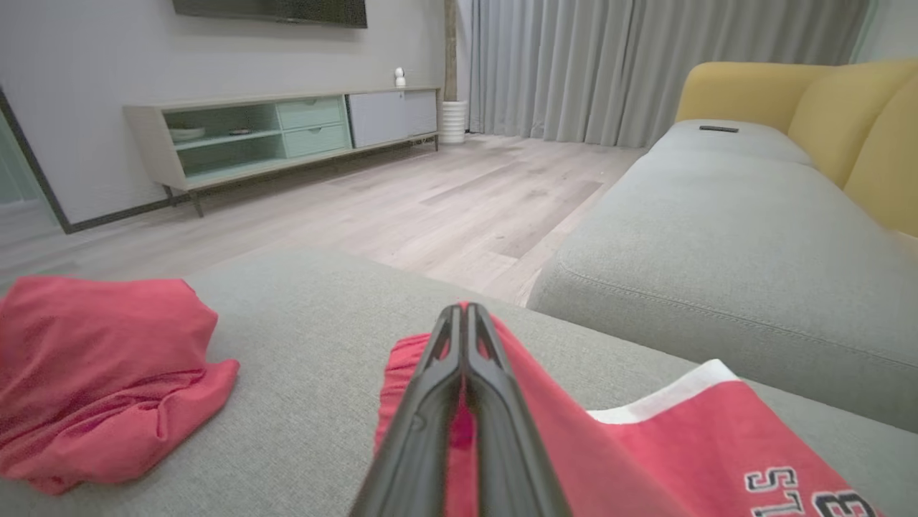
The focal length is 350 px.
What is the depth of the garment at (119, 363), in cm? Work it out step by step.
Actual span ≈ 12.9 cm
Edges: (119, 282), (119, 481)
Span in the image = 481 - 282 = 199 px
Distance = focal length · actual span / span in the image = 350 · 12.9 / 199 = 22.7 cm
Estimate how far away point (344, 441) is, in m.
0.23
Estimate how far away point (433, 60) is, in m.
3.18
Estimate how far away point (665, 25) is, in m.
2.73
